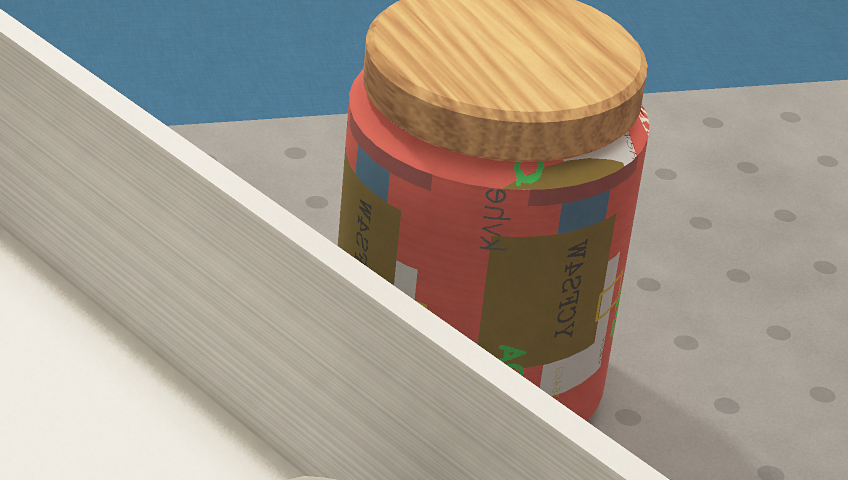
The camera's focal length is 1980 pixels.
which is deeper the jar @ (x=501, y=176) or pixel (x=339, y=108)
pixel (x=339, y=108)
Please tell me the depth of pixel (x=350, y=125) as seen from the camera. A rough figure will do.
~53 cm
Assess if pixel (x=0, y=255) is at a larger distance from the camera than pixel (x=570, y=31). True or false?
true
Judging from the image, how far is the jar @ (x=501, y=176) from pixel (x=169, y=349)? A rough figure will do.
~13 cm
